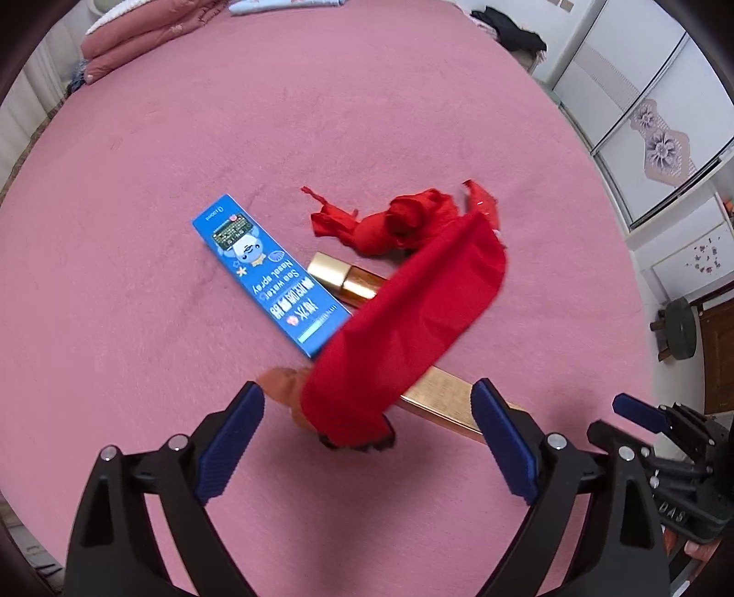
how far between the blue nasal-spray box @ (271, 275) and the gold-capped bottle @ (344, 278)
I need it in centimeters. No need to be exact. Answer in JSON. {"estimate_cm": 6}
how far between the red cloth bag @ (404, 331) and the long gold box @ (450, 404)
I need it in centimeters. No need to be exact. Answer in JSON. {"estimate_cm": 7}
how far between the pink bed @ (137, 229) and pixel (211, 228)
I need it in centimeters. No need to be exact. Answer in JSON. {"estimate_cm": 15}
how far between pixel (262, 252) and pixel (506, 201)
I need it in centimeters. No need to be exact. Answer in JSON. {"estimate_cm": 28}
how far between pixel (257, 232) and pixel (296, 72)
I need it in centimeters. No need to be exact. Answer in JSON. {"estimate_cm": 37}
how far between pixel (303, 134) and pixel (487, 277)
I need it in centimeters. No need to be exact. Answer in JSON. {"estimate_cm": 28}
